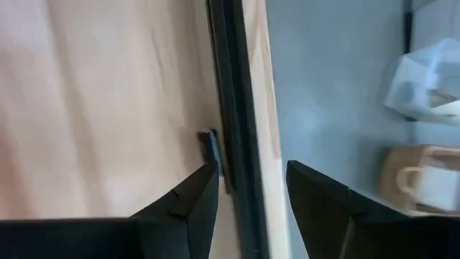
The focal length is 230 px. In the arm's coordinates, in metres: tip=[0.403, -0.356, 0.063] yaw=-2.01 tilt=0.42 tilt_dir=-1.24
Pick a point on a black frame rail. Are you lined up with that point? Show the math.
Black frame rail: at (228, 108)
Spot straight below the gripper: (223, 149)
Offset right in the picture ≈ 0.003 m
Offset up in the picture ≈ 0.029 m
Picture right, in the arm's axes = (cos(yaw), sin(yaw)) = (cos(-2.01), sin(-2.01)) = (-0.425, -0.905)
Picture up, in the arm's axes = (-sin(yaw), cos(yaw)) = (0.905, -0.425)
Move = offset right * picture right + offset up * picture up = 0.003 * (-0.425, -0.905) + 0.029 * (0.905, -0.425) = (0.025, -0.015) m
Goal = tip + move = (0.403, -0.356) + (0.025, -0.015) = (0.428, -0.371) m
Distance to move = sqrt(0.025^2 + (-0.015)^2) = 0.029 m
Lined up (within 0.02 m)? 0.029 >= 0.02, so no
